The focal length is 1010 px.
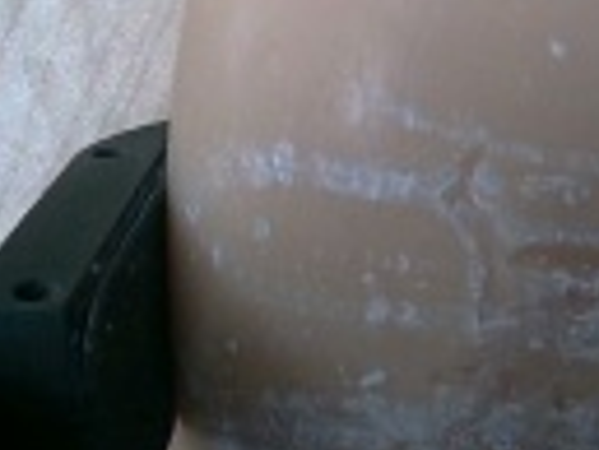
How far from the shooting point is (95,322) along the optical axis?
70mm

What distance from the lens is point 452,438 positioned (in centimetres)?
7.2

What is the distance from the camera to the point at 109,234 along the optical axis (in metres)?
0.076

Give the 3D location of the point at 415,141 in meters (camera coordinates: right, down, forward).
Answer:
(0.008, -0.006, 0.067)

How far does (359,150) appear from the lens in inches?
2.68

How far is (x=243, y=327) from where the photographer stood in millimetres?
76

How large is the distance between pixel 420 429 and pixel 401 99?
0.024 meters

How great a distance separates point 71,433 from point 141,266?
0.046 feet

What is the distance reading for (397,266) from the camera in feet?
0.226

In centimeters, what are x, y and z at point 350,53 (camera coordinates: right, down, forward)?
(0.4, -1.2, 6.8)

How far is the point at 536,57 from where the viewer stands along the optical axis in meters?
0.065

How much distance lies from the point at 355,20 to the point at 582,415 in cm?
3.2

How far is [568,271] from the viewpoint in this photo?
67 mm

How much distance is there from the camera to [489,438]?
71 millimetres

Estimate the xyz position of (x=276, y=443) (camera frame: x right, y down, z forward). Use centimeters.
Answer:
(-0.2, 1.6, 7.7)

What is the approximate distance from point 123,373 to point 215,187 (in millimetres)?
15
